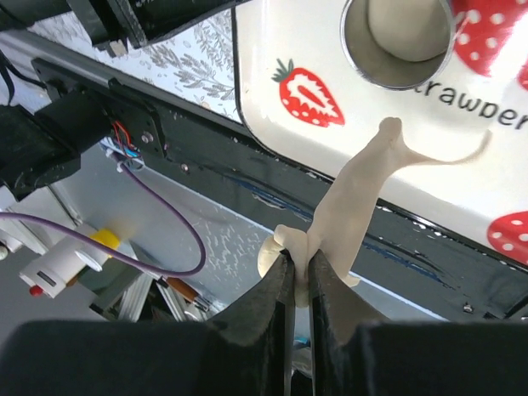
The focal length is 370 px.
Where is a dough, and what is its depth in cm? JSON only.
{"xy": [410, 27], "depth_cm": 21.5}
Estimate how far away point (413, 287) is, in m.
0.389
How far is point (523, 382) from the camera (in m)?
0.030
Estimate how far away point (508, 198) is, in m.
0.261
